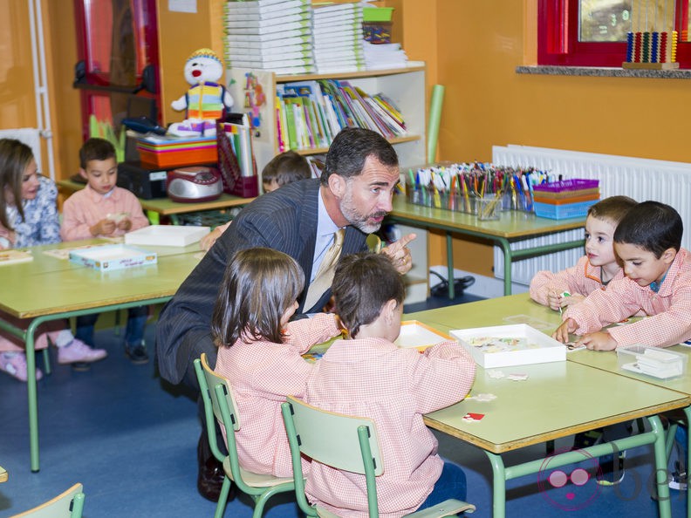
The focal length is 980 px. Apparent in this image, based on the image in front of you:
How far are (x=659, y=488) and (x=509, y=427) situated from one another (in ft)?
1.85

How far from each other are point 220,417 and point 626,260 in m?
1.31

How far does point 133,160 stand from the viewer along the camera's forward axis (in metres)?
5.78

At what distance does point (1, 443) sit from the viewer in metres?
4.12

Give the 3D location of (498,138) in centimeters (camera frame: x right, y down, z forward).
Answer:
(92, -73, 591)

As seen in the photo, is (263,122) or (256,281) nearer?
(256,281)

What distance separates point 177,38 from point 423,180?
169 cm

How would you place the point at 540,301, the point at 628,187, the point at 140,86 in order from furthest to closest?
the point at 140,86 > the point at 628,187 > the point at 540,301

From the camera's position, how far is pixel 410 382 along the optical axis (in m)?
2.37

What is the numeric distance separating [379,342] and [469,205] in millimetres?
2781

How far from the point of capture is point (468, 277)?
20.6 ft

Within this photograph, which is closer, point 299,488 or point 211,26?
point 299,488

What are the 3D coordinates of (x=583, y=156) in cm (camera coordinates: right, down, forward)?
(127, -55, 527)

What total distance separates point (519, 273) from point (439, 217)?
3.29ft

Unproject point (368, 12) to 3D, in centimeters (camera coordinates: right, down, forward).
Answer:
(14, -144, 575)

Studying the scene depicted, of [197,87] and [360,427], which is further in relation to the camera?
[197,87]

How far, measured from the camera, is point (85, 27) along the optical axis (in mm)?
6920

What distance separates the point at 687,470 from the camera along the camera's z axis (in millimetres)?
2610

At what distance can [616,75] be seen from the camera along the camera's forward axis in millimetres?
5051

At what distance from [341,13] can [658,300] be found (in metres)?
3.10

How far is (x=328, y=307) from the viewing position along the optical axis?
12.0 ft

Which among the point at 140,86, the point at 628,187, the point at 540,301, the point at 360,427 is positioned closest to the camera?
the point at 360,427

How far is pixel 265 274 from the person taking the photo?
106 inches
